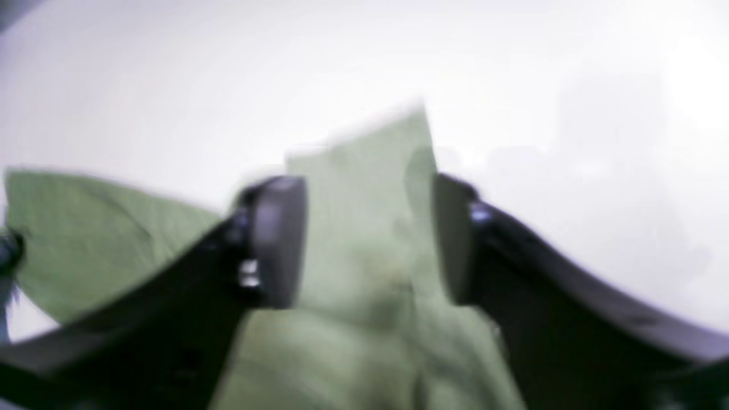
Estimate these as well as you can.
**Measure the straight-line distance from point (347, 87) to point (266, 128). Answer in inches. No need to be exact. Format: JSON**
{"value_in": 3}

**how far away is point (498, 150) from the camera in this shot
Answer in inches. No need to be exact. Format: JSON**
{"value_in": 8}

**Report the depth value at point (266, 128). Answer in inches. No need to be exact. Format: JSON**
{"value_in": 11}

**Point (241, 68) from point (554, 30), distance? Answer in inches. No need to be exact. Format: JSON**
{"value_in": 10}

